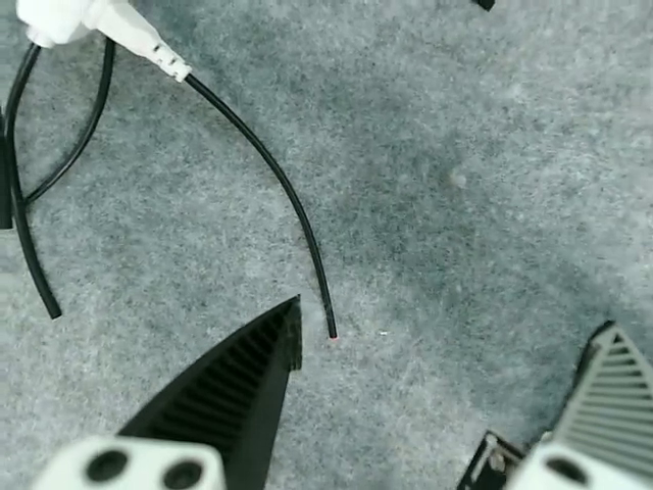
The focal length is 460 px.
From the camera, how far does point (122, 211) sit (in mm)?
205

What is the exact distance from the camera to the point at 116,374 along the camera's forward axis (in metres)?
0.21

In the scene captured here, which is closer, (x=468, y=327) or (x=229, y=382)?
(x=229, y=382)

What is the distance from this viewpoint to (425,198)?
0.19m

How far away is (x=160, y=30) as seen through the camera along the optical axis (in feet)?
0.64

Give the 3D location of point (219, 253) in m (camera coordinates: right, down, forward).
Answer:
(-0.047, 0.003, 0.203)

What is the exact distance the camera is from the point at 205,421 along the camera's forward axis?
0.09 metres

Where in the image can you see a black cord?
[284,182]

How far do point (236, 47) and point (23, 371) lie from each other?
17.8cm

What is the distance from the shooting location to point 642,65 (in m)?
0.18

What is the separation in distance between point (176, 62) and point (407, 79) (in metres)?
0.09

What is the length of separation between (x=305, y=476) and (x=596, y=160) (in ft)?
0.60

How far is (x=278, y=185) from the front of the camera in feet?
0.65

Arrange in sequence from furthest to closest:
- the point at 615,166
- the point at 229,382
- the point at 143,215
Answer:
the point at 143,215
the point at 615,166
the point at 229,382

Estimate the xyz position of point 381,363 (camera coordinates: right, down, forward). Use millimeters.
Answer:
(24, 51, 201)

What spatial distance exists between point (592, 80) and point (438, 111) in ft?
0.20

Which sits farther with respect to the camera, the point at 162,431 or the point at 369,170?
the point at 369,170

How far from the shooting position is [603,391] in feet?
0.29
